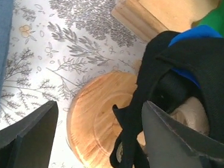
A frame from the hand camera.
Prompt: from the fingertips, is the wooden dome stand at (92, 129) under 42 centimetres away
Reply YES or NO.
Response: YES

